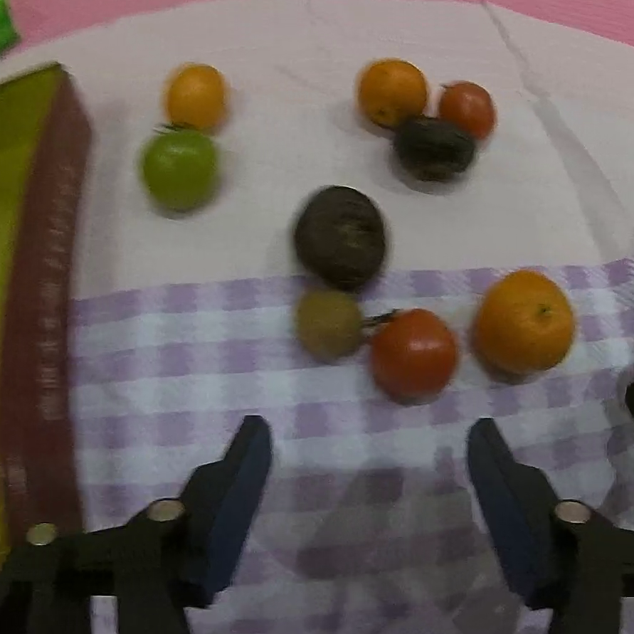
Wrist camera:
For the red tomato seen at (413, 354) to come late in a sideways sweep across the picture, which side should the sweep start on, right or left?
left
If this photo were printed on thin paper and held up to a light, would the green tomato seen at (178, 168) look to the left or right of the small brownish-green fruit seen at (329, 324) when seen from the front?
left
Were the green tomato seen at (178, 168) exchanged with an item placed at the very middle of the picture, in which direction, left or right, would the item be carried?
left
